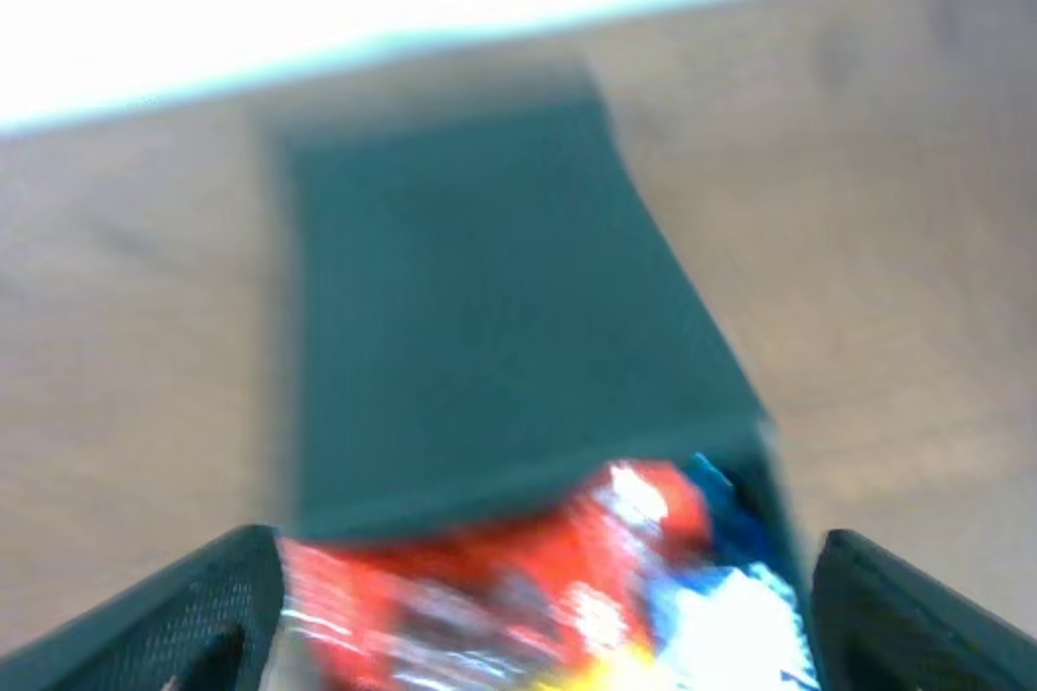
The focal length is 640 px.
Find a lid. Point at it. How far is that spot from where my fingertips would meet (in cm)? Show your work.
Where the fingertips would meet: at (536, 563), depth ≈ 9.5 cm
Lid: at (518, 358), depth ≈ 31.0 cm
Ahead = object depth − fingertip depth = 31.0 − 9.5 = 21.5 cm
Right of the fingertips ≈ -1.1 cm
Down from the fingertips ≈ -2.3 cm
Straight-line distance = √(ahead² + right² + down²) = √(21.5² + (-1.1)² + (-2.3)²) = 21.7 cm
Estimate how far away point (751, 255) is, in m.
0.385
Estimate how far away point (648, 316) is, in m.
0.323
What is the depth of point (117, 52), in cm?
39.5
